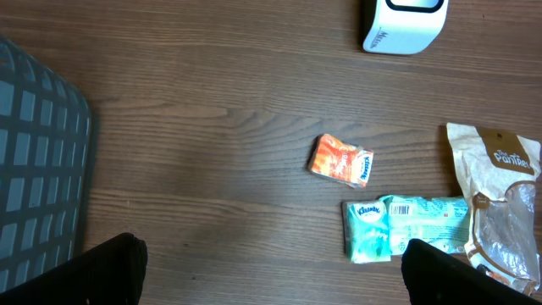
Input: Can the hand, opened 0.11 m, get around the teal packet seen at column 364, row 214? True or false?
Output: true
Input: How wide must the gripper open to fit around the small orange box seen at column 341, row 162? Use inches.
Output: ~2.0 in
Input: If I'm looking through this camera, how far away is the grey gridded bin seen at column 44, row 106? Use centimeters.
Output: ~23.9 cm
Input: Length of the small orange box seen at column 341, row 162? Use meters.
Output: ~0.073 m
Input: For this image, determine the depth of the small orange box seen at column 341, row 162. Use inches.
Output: ~13.7 in
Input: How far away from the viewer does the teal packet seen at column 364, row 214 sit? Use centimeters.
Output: ~34.6 cm
